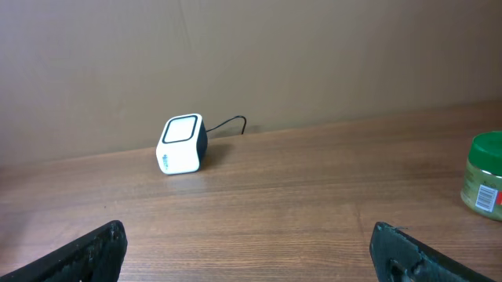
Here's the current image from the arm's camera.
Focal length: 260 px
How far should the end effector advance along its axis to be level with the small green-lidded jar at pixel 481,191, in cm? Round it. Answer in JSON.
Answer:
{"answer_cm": 16}
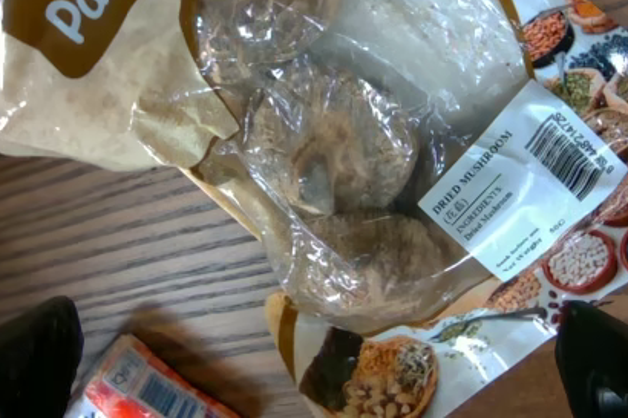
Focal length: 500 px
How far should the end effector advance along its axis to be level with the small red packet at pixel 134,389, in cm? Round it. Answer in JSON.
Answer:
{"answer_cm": 7}
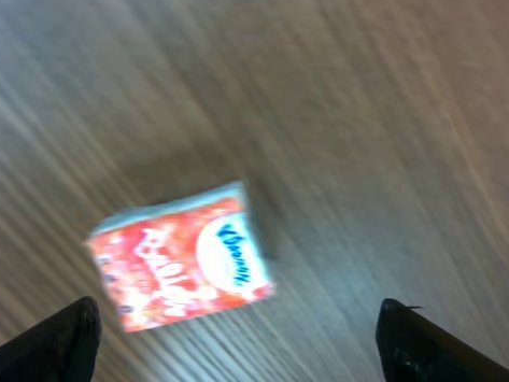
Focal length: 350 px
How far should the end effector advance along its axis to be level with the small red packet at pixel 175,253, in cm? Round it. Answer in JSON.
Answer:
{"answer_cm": 5}
